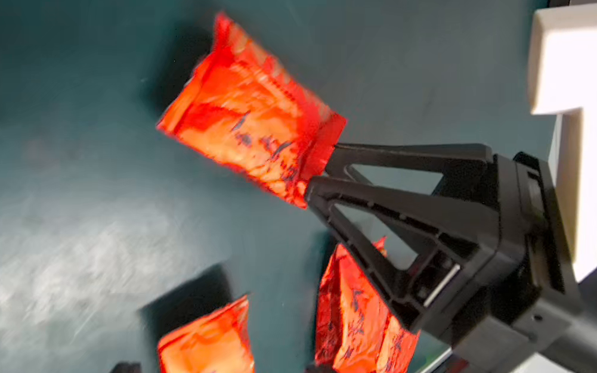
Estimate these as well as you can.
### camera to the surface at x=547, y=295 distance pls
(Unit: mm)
Maybe 157 mm.

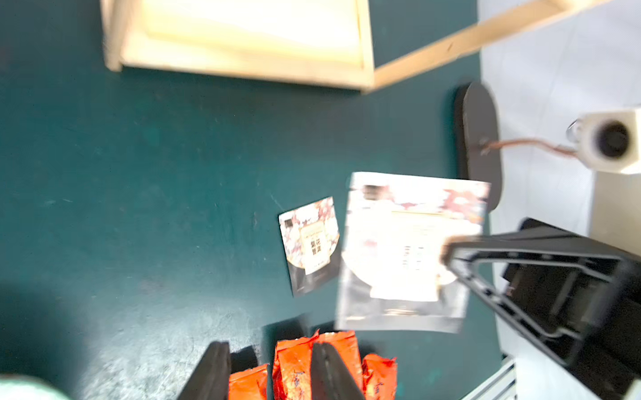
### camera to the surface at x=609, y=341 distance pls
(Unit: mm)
Maybe 181 mm.

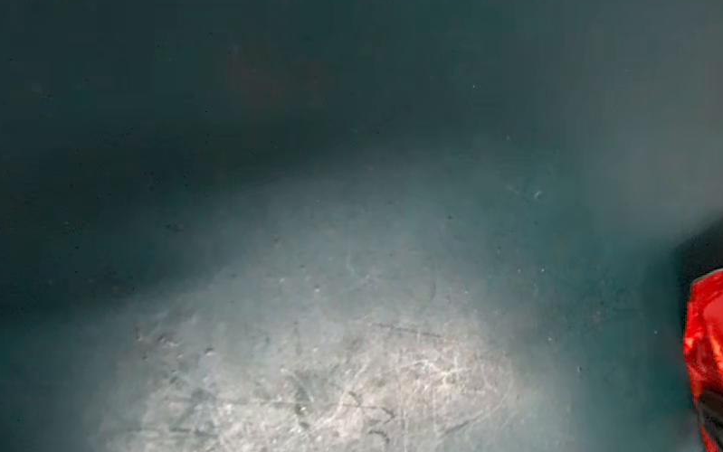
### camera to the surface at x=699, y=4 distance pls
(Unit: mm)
Maybe 180 mm.

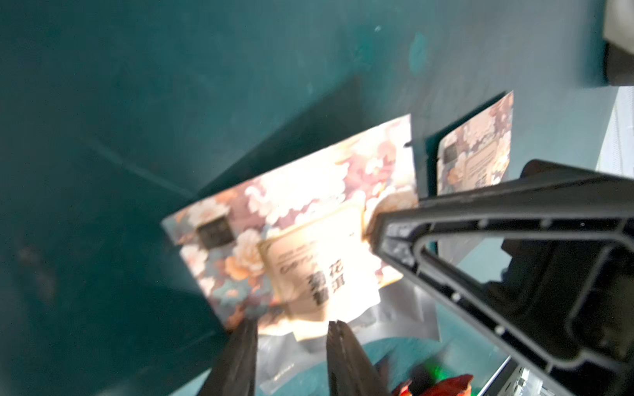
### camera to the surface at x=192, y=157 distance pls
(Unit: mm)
Maybe 68 mm.

